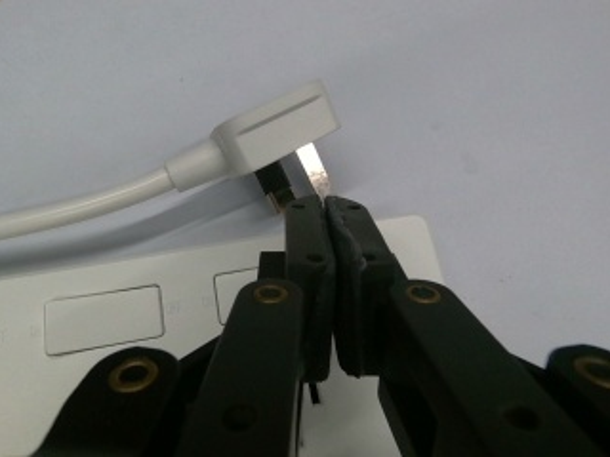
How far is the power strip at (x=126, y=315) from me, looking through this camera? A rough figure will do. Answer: Close to 4 inches.
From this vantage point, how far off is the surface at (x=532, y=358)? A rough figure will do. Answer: Maybe 5 inches.
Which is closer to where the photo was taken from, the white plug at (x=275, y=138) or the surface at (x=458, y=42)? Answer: The white plug at (x=275, y=138).
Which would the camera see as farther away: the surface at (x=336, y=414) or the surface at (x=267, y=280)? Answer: Looks like the surface at (x=336, y=414).
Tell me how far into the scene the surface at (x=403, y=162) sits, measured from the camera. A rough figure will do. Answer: Estimated at 6 inches.
